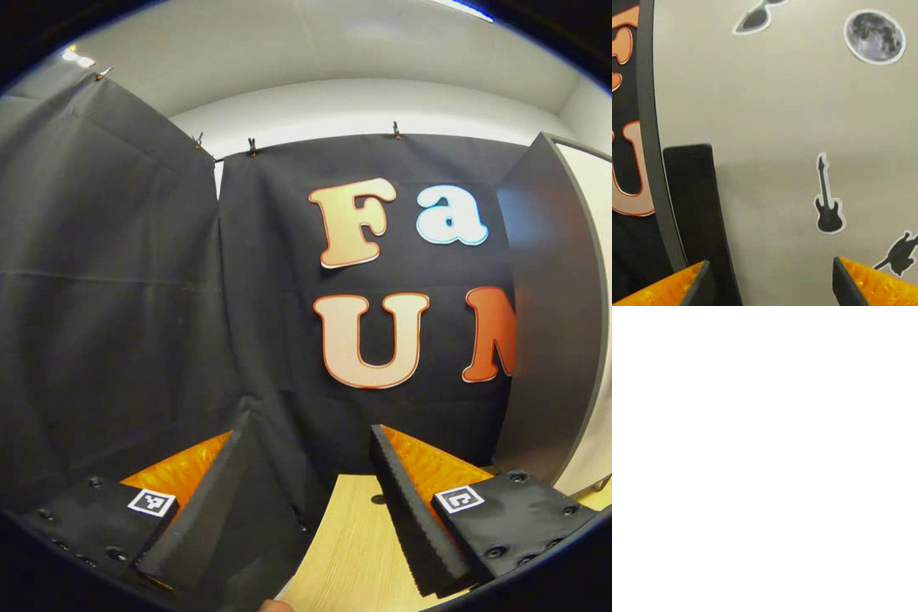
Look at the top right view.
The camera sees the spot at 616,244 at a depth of 94.0cm.
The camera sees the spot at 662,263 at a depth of 94.0cm.
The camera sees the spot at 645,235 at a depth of 92.0cm.
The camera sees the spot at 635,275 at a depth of 97.5cm.
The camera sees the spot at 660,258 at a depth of 93.5cm.
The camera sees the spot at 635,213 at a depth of 90.0cm.
